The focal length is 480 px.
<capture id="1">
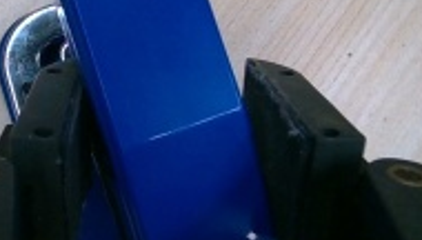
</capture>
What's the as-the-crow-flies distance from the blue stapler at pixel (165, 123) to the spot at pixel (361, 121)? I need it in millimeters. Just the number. 84
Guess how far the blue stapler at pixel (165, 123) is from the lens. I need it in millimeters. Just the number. 86
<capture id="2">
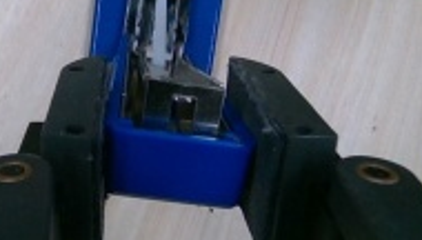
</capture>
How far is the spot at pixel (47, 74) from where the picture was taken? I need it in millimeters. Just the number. 194
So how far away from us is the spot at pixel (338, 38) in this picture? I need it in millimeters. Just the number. 224
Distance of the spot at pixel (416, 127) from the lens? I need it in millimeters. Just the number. 218
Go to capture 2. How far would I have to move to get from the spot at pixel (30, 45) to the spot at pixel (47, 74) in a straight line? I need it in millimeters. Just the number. 16
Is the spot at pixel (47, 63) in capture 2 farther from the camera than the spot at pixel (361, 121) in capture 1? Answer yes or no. Yes.
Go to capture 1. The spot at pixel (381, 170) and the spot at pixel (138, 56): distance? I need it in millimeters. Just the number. 43
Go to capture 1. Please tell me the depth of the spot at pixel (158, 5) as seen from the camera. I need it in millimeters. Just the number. 86
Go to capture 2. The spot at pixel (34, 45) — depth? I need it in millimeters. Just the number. 197
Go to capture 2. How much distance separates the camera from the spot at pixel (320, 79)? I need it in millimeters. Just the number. 217
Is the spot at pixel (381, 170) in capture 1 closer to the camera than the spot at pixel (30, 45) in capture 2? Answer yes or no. Yes.
